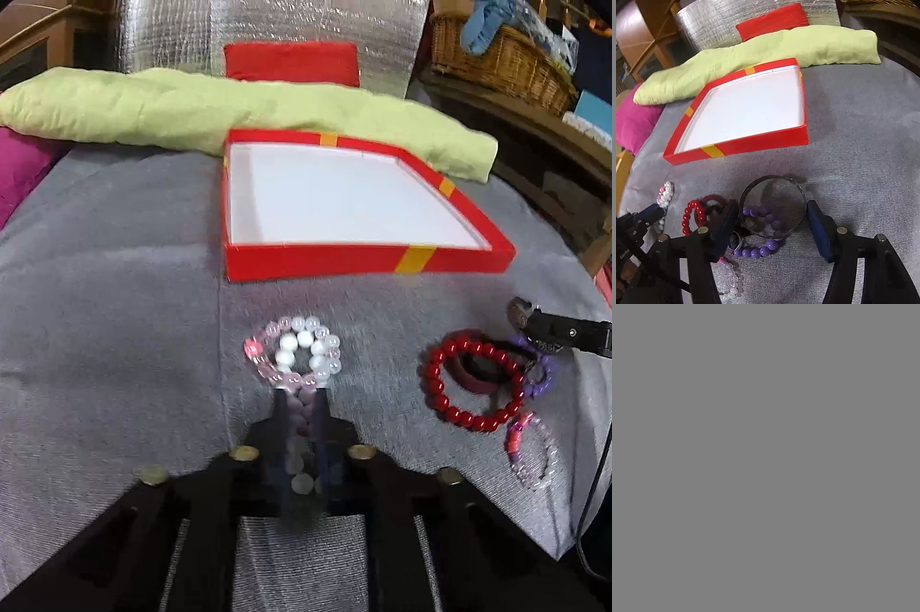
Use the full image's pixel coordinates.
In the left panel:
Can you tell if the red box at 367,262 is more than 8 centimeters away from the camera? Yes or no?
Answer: yes
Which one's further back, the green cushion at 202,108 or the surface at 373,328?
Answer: green cushion at 202,108
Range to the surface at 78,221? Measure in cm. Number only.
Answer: 21.4
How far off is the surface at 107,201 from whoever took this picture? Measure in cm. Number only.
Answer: 24.0
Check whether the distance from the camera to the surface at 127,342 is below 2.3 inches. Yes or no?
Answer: no
